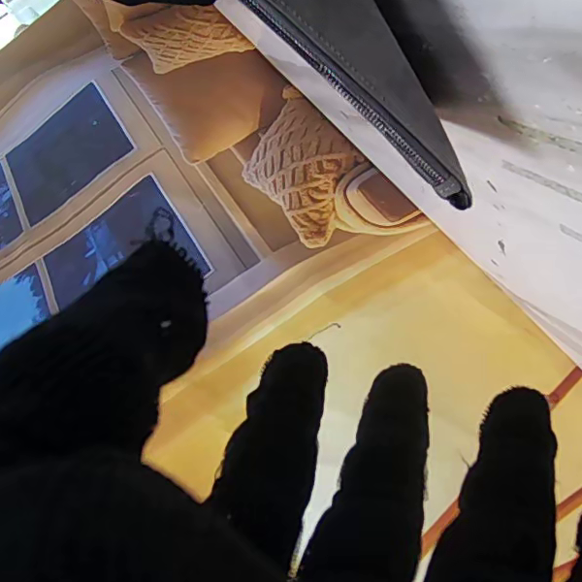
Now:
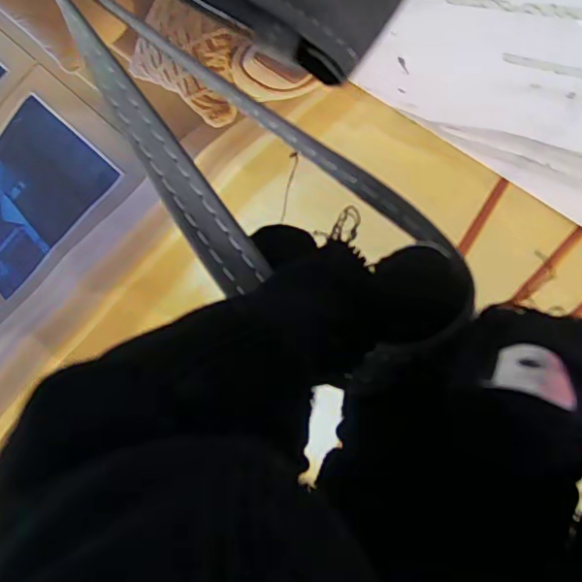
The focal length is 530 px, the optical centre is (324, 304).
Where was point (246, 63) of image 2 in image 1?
[350, 192]
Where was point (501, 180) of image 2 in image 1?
[576, 369]
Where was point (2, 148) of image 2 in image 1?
[112, 216]
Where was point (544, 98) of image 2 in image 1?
out of view
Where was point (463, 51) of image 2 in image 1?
[567, 268]
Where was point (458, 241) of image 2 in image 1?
hidden
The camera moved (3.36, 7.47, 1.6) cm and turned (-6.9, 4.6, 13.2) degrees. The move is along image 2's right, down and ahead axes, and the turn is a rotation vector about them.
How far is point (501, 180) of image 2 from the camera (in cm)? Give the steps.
Match in image 1: (576, 369)
Lens distortion: small
With the camera's turn undone = (576, 369) rotated by (6.9, -4.6, -13.2) degrees = (526, 252)
Shift in y = 252 - 180 = 72 px
Pixels from centre = 252 - 304 = -52 px
Depth = (focal length * move down - pixels from centre * move ahead) / shift = (530 * 7.47 - (-52) * 1.6) / 72 = (3959.1 - (-83.2)) / 72 = 4042.3 / 72 = 56.1 cm
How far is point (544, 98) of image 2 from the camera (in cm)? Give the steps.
Match in image 1: out of view, so can't triangulate
Depth by eye ≈ 37.5 cm
